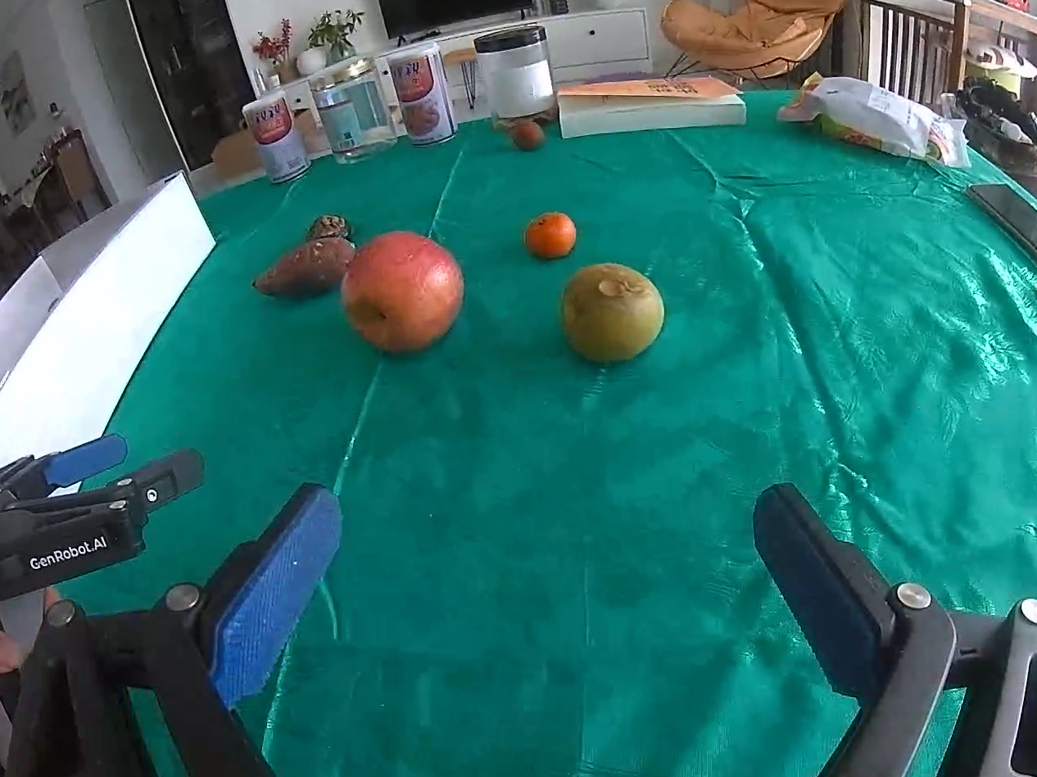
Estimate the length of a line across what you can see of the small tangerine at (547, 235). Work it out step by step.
Real size ~ 3.7 cm
Endpoints: (523, 235), (577, 235)
Size in pixels = 577 - 523 = 54 px
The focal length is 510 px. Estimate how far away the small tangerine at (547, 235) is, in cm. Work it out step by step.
Distance = focal length * real size / size in pixels = 510 * 3.7 / 54 = 34.9 cm
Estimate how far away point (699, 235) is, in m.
0.343
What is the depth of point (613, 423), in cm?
23.7
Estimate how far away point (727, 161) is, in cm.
43.0
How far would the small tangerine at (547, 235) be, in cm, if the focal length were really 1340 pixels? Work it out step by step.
Distance = focal length * real size / size in pixels = 1340 * 3.7 / 54 = 91.8 cm
